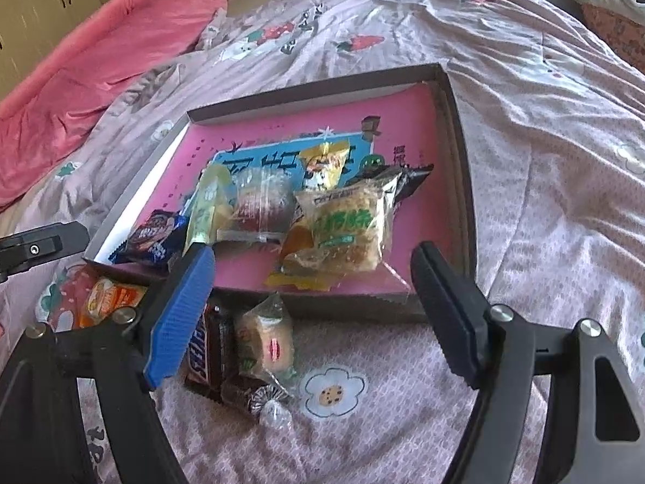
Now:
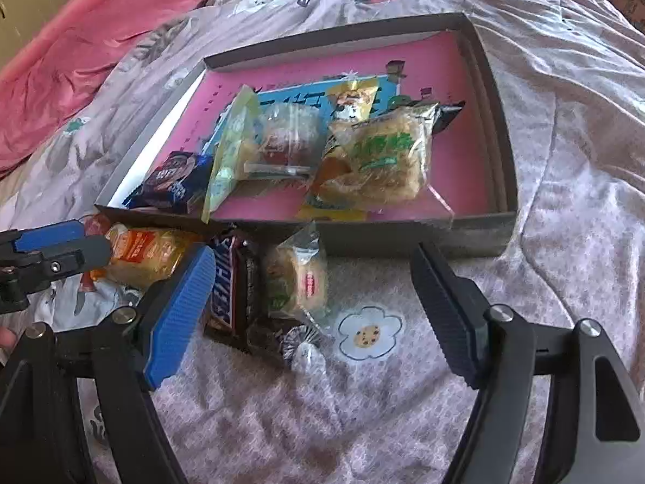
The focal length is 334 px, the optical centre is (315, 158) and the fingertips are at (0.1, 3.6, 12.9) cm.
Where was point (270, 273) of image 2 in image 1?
[240, 337]
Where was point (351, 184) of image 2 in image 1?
[311, 260]
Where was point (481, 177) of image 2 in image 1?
[448, 240]
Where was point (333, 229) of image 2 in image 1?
[297, 299]
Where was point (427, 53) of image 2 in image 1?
[402, 107]
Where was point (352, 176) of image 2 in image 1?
[313, 251]
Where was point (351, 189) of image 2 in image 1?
[311, 264]
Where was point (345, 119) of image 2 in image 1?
[312, 188]
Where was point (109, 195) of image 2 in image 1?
[96, 249]
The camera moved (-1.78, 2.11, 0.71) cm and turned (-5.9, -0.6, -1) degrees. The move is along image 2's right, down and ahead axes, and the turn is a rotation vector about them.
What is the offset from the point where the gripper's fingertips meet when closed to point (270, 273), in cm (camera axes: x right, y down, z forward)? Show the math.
Match in image 1: (240, 337)
Lens distortion: too large to triangulate
Depth by eye: about 16.1 cm
Right of the camera: about -2.3 cm
Down from the camera: about 5.8 cm
Offset = (right, down, depth) - fingertips = (-2.3, 5.8, 16.1) - (0.1, 3.6, 12.9) = (-2.4, 2.2, 3.2) cm
Between the fingers? no
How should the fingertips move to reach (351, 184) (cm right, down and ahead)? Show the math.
Match in image 1: (311, 260)
Lens distortion: small
Without the rotation = (311, 260) rotated by (5.9, 0.6, 1) degrees = (313, 223)
Disparity in y = 223 - 184 = 39 px
Pixels from centre = 223 - 158 = 65 px
Depth = (focal length * move down - pixels from centre * move ahead) / disparity = (334 * 2.11 - 65 * 0.71) / 39 = (704.74 - 46.15) / 39 = 658.59 / 39 = 16.9 cm
Right of the camera = (x - centre x) * depth / focal length = (351 - 315) * 16.9 / 334 = 1.8 cm
Down from the camera = (y - centre y) * depth / focal length = (184 - 158) * 16.9 / 334 = 1.3 cm
Offset = (right, down, depth) - fingertips = (1.8, 1.3, 16.9) - (0.1, 3.6, 12.9) = (1.7, -2.3, 4.0) cm
Between the fingers? no
